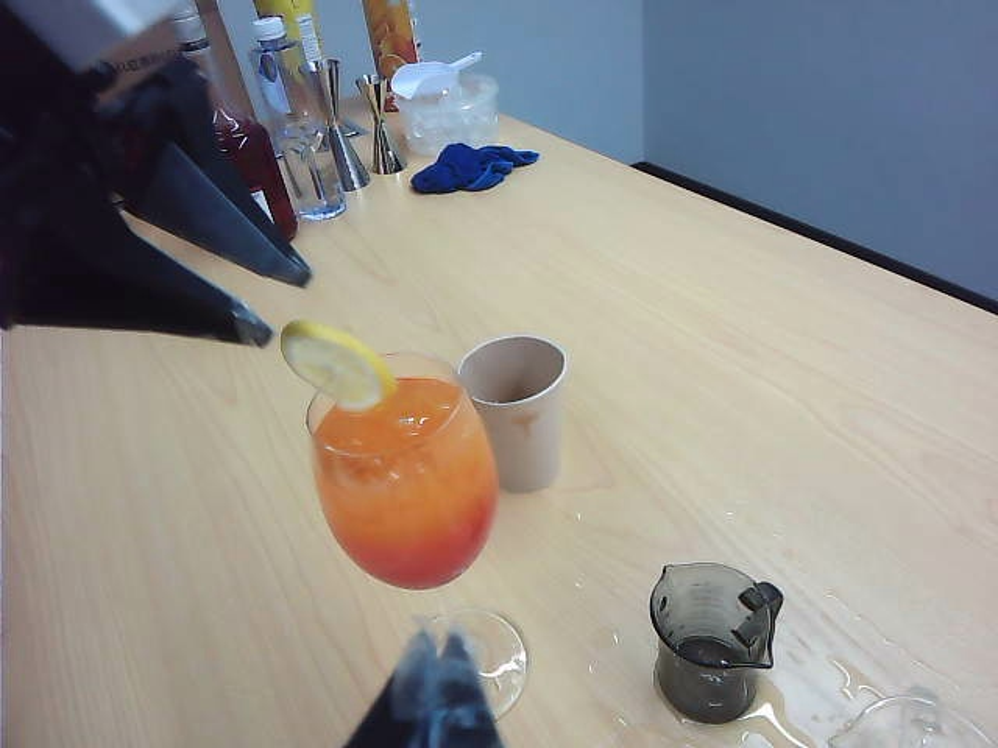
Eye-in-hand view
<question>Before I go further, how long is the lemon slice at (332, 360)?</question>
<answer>50mm.</answer>
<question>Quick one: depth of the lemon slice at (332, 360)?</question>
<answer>293mm.</answer>
